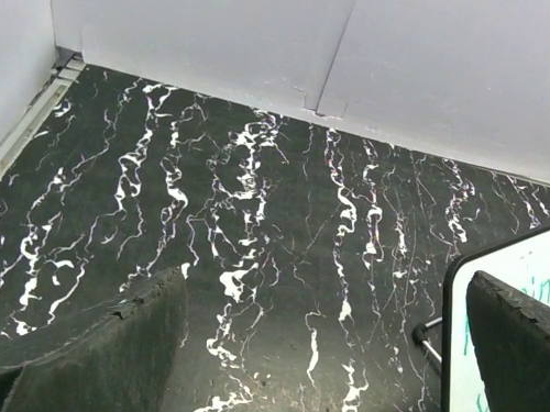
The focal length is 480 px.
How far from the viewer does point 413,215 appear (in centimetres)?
65.6

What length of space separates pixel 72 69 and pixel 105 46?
59mm

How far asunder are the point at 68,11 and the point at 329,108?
1.315 feet

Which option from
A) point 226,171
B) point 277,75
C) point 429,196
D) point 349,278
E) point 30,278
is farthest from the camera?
point 277,75

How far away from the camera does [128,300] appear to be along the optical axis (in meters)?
0.116

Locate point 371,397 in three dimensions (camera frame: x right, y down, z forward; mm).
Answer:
(93, 184, 442)

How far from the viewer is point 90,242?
50.3cm

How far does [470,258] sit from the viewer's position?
32.7 centimetres

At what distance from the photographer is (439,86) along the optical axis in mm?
741

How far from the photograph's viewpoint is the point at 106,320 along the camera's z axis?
0.102 metres

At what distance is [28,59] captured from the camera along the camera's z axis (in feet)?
2.204

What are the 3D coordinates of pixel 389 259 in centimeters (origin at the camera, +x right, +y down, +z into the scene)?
(14.5, 6.8, 58.4)

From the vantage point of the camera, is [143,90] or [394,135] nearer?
[143,90]

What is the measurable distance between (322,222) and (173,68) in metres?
0.348

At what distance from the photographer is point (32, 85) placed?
67.9cm

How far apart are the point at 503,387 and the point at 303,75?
687mm

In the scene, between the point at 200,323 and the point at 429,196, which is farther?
the point at 429,196

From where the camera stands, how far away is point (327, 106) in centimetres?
78.0

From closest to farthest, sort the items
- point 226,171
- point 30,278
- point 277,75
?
point 30,278
point 226,171
point 277,75

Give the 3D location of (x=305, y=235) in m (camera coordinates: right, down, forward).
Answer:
(0.039, 0.036, 0.580)

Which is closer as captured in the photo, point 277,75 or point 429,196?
point 429,196

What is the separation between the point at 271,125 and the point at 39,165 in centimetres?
31.7

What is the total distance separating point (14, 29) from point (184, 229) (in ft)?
1.082
